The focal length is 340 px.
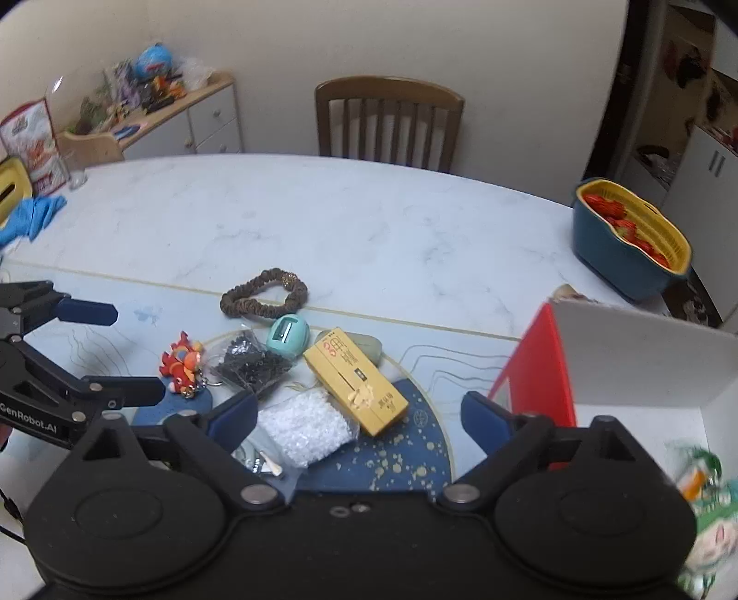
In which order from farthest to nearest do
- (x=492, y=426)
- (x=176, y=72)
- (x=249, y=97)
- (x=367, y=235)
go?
1. (x=249, y=97)
2. (x=176, y=72)
3. (x=367, y=235)
4. (x=492, y=426)

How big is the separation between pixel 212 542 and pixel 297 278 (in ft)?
0.927

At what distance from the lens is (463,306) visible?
31.2cm

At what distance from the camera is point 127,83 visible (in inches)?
29.18

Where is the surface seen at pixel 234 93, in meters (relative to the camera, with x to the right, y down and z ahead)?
(-0.455, -0.787, 0.969)

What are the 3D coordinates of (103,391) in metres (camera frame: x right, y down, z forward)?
(-0.134, 0.039, 0.137)

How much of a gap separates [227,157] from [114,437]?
567 mm

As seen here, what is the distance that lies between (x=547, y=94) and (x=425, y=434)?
45.55 inches

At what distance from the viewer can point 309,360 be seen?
0.221m

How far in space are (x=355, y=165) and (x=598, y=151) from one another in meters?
2.863

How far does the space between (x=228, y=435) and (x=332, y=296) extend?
22.5 centimetres

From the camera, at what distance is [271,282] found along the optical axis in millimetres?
324

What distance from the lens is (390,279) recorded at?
13.02 inches

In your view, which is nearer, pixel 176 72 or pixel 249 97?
pixel 176 72

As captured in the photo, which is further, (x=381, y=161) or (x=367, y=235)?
(x=381, y=161)

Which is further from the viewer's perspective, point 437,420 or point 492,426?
point 437,420

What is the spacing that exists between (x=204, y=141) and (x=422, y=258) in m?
0.908

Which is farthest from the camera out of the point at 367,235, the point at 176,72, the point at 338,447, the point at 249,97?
the point at 249,97

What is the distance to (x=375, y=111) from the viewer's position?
0.965 metres

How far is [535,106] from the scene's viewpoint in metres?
0.880

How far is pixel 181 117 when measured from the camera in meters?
0.741

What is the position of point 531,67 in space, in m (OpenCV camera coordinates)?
(0.536, -0.788, 0.780)

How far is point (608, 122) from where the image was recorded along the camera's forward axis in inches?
76.38
